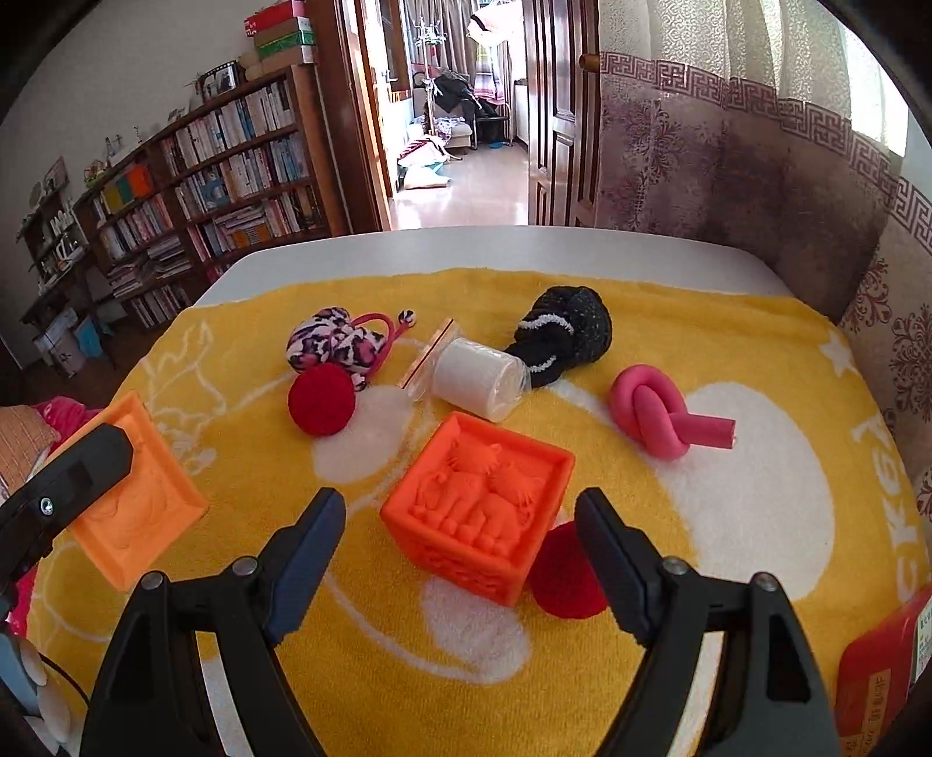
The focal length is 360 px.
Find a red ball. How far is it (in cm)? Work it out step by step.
Position in the image: (321, 398)
Edge pixels: (312, 366), (331, 434)
Apparent size = √((331 - 312)² + (434 - 366)²) = 71 px
True size ≈ 4.0 cm
Depth = focal length · true size / apparent size = 360 · 4.0 / 71 = 20.3 cm
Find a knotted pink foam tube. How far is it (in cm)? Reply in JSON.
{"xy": [645, 400], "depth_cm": 17.4}
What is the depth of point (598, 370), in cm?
22.2
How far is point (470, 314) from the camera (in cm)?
27.2
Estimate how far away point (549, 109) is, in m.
0.919
